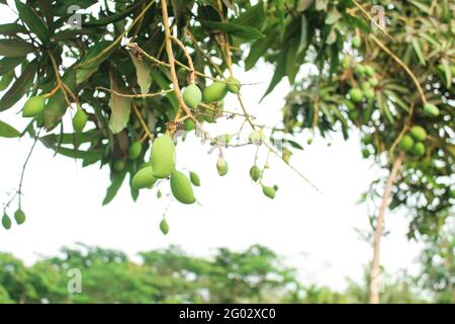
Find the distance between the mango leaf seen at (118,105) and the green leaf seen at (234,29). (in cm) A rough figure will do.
35 cm
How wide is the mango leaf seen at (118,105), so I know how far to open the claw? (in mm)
41 mm
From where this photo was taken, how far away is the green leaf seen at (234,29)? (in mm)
2263 mm
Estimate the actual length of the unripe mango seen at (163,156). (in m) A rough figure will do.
0.07 m
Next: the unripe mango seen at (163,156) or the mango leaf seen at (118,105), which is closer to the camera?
the unripe mango
